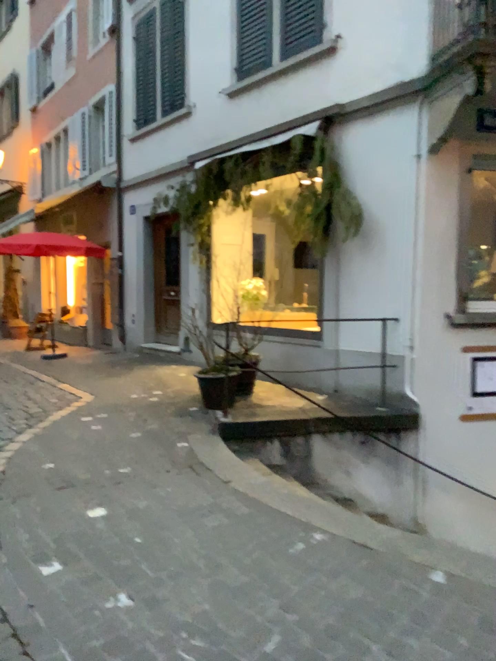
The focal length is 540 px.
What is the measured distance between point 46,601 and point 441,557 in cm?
183

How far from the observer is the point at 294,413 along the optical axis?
4.90 m

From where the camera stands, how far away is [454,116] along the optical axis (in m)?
4.48

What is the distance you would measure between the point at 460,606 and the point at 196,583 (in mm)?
1108

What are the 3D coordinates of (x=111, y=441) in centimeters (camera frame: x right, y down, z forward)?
(-116, 101, 462)

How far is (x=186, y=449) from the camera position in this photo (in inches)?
175

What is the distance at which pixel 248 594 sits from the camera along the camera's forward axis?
2312mm

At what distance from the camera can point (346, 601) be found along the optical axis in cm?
224

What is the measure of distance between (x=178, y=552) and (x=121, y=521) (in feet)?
1.71

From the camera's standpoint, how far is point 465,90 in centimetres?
439

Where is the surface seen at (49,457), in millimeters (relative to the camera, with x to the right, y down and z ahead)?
(-1546, 1046, 4223)

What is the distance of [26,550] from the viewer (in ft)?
9.07

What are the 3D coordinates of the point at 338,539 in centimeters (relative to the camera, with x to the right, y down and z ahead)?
(48, 112, 281)

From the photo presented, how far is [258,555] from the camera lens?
2.64 meters

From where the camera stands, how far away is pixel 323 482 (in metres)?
4.22
